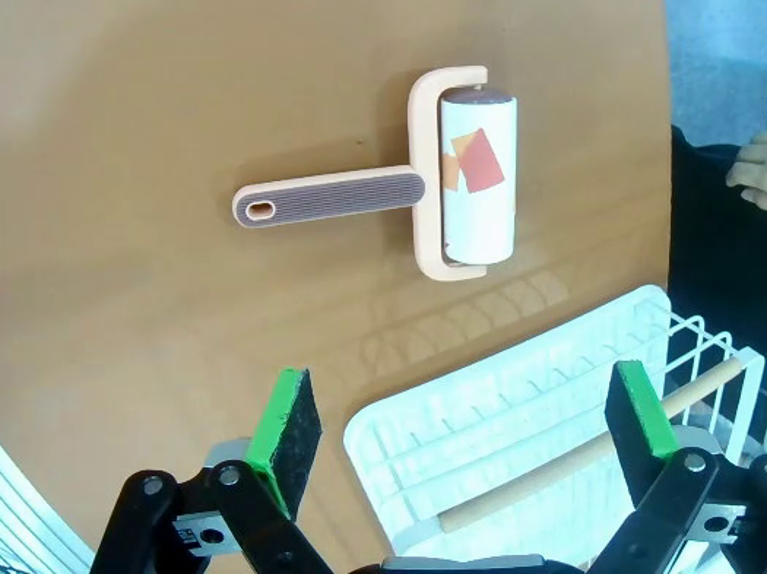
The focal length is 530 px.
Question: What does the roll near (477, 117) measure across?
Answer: About 44 millimetres.

